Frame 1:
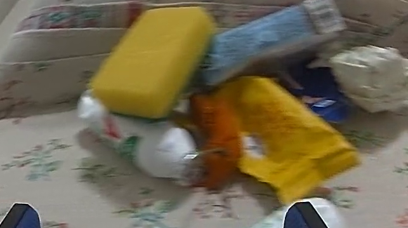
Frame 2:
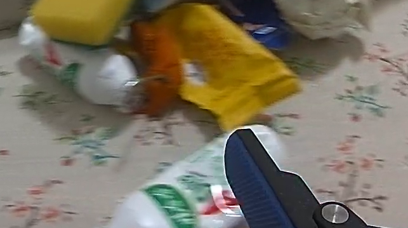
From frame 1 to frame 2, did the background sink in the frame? no
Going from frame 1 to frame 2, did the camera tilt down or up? down
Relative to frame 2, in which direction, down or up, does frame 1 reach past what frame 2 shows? up
